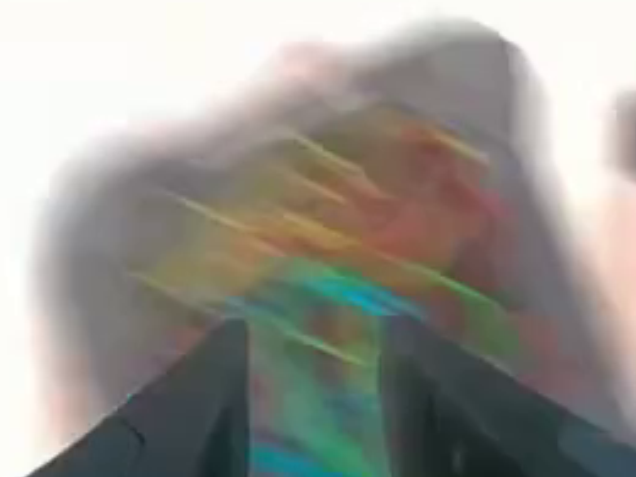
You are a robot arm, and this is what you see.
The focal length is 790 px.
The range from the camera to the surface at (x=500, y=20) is 270 mm.
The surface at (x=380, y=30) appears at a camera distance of 270 mm.
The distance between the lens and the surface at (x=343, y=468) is 272 mm.
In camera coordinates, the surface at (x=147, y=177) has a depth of 270 mm.
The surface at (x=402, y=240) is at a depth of 271 mm.
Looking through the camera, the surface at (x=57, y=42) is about 269 mm away.
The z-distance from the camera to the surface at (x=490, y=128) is 271 mm.
